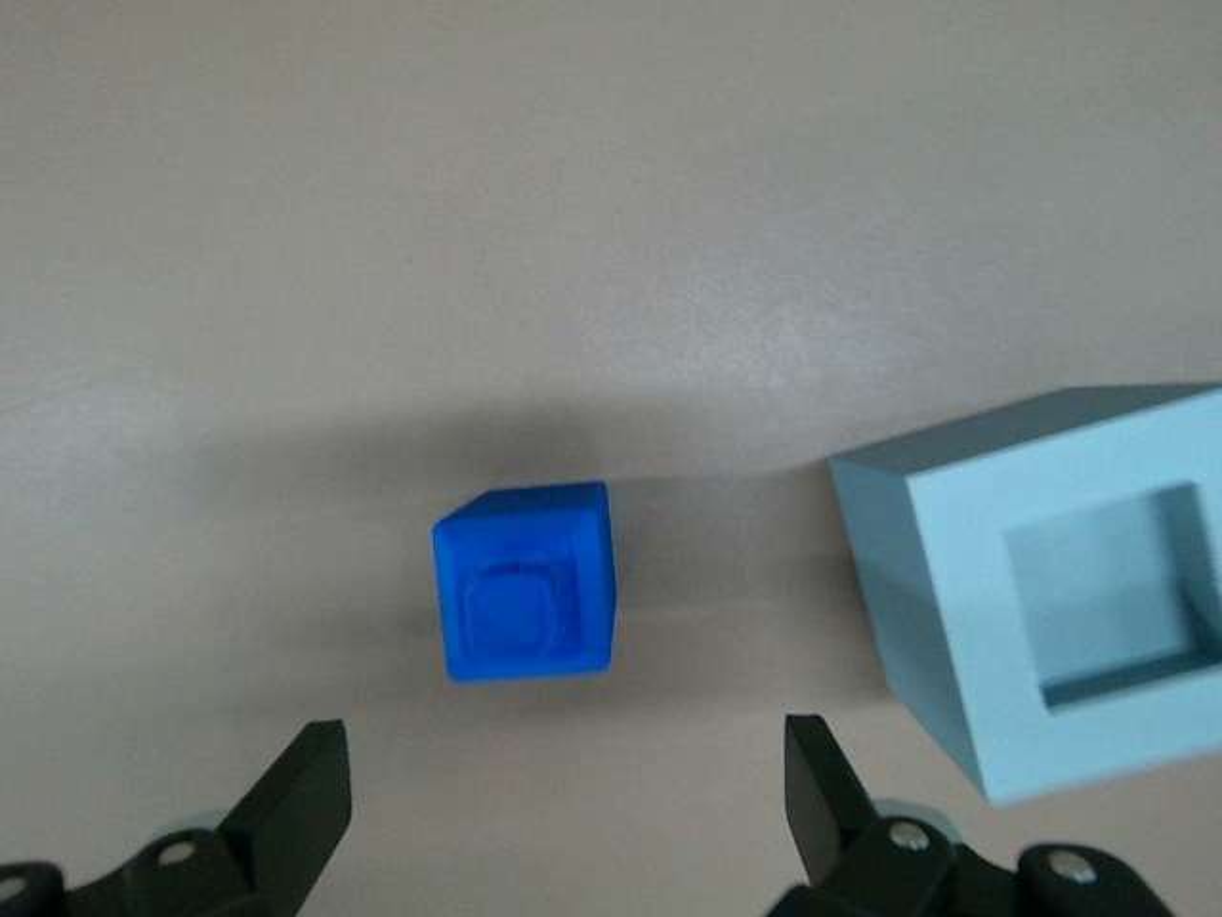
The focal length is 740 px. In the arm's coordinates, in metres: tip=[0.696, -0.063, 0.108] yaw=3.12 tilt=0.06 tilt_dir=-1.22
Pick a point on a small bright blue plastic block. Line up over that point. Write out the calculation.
Small bright blue plastic block: pixel (524, 554)
Spot straight below the gripper: (587, 649)
Error right in the picture ≈ -0.016 m
Error up in the picture ≈ 0.025 m
Picture right, in the arm's axes = (cos(yaw), sin(yaw)) = (cos(3.12), sin(3.12)) = (-1.000, 0.022)
Picture up, in the arm's axes = (-sin(yaw), cos(yaw)) = (-0.022, -1.000)
Move = error right × picture right + error up × picture up = -0.016 × (-1.000, 0.022) + 0.025 × (-0.022, -1.000) = (0.015, -0.025) m
New position = tip + move = (0.696, -0.063) + (0.015, -0.025) = (0.711, -0.088) m
Distance to move = √(0.015² + (-0.025)²) = 0.029 m
Already lined up (within 0.02 m)? 0.029 ≥ 0.02, so no
